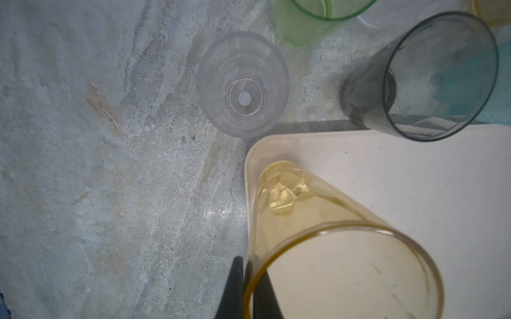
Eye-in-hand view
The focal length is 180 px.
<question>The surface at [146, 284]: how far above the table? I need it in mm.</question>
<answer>about 0 mm</answer>
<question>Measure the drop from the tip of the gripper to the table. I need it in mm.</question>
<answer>about 119 mm</answer>
